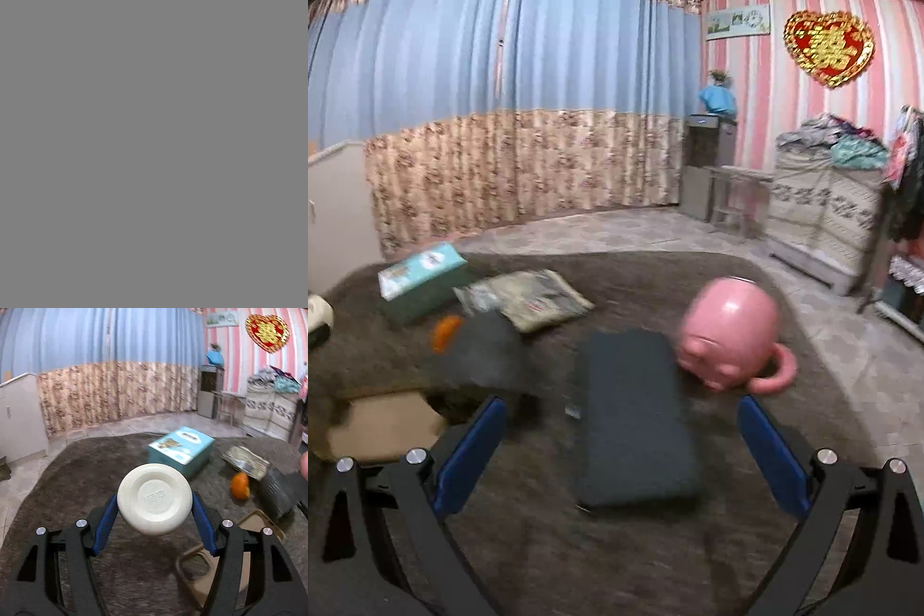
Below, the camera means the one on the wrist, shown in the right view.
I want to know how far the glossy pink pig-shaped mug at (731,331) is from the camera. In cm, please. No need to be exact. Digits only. 21
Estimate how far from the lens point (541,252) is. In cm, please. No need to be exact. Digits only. 179
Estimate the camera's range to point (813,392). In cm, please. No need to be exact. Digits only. 21
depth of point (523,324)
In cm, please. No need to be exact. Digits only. 26
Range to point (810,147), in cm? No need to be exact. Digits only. 133
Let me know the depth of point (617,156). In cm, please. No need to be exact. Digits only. 239
